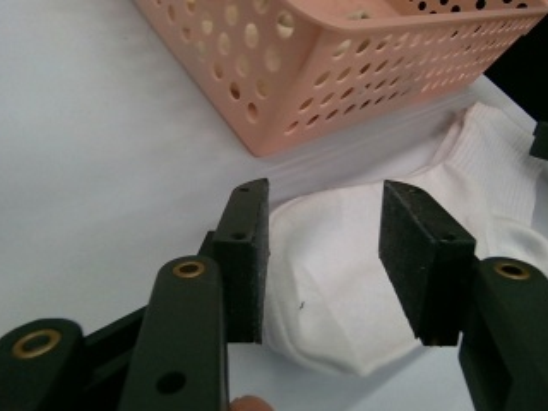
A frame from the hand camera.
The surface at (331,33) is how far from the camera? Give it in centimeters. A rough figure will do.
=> Roughly 13 cm from the viewpoint.
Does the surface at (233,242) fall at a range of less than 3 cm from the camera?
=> no
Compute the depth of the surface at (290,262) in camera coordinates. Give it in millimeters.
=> Estimated at 153 mm.
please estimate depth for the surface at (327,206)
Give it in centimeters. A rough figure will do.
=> The depth is 18 cm.
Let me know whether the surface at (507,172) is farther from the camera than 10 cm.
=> yes
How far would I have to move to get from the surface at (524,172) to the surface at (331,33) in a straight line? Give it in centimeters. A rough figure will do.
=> 22 cm
